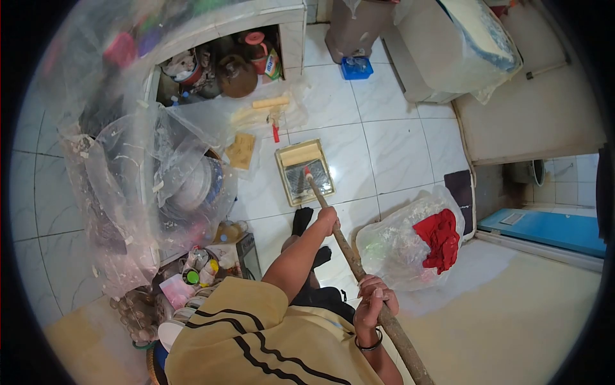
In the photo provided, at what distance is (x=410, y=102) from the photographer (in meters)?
1.216

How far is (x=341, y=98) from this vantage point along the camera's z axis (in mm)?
1207

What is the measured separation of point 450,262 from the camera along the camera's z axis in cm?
74.3

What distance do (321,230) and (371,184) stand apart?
82.8 cm

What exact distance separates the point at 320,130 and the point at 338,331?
1102mm

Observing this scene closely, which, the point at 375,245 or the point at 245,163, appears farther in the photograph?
the point at 245,163

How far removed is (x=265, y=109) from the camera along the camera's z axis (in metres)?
1.159

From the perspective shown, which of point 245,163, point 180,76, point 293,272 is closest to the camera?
point 293,272

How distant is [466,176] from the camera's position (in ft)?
4.123

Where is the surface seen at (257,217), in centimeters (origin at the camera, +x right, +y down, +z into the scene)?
(-32.9, 14.8, 117.1)

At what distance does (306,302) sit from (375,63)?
153.7 centimetres

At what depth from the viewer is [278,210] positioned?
3.904 ft

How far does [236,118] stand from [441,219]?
1336 mm

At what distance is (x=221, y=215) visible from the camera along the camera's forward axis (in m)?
0.883

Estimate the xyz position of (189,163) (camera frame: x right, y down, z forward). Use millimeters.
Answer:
(-557, -133, 776)

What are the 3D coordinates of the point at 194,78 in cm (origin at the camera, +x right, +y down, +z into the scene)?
(-65.4, -63.8, 82.3)

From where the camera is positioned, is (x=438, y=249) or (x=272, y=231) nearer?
(x=438, y=249)

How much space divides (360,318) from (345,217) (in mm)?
935

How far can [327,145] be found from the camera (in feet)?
3.962

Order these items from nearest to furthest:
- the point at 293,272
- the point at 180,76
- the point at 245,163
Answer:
1. the point at 293,272
2. the point at 180,76
3. the point at 245,163

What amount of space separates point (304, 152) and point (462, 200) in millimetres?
1287

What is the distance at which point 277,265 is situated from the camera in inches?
15.02
